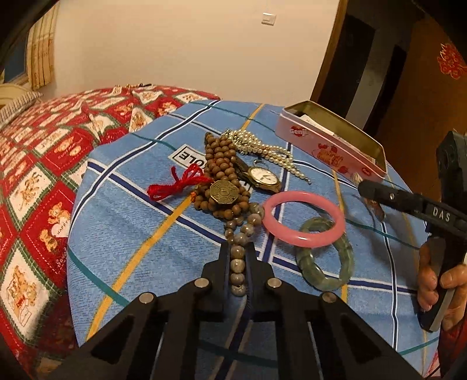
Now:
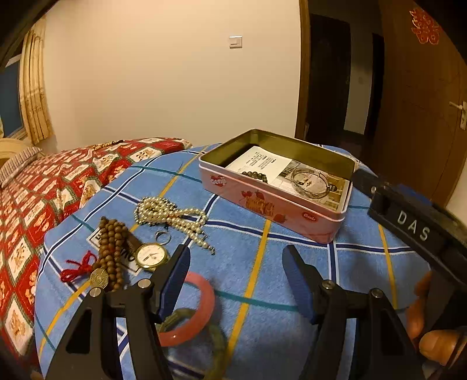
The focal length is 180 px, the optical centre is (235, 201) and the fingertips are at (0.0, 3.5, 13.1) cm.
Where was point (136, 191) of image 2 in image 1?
[211, 124]
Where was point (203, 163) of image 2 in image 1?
[287, 114]
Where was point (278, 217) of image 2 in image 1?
[341, 169]
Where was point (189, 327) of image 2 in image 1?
[333, 233]
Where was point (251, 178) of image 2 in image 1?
[329, 135]
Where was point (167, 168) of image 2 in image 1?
[237, 111]
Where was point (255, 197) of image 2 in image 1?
[329, 150]
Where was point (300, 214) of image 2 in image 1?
[360, 169]
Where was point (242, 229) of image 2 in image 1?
[321, 171]
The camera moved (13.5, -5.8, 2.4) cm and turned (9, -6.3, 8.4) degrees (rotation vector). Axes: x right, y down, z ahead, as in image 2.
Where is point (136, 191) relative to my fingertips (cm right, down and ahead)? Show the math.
In image 1: (211, 124)
Lens distortion: too large to triangulate
Estimated depth ≈ 25.3 cm
Right of the camera ≈ -15.7 cm
Down from the camera ≈ -1.6 cm
From the fingertips = (right, down, depth) - fingertips = (-15.7, -1.6, 25.3) - (0.0, 3.5, 13.1) = (-15.7, -5.1, 12.2) cm
Between the fingers? no
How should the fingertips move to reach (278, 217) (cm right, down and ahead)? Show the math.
In image 1: (341, 169)
Lens distortion: too large to triangulate
Estimated depth ≈ 20.4 cm
Right of the camera = (x - centre x) · depth / focal length = (278 - 235) · 20.4 / 180 = 4.9 cm
Down from the camera = (y - centre y) · depth / focal length = (217 - 201) · 20.4 / 180 = 1.8 cm
From the fingertips = (right, down, depth) - fingertips = (4.9, 1.8, 20.4) - (0.0, 3.5, 13.1) = (4.9, -1.7, 7.3) cm
Between the fingers? no
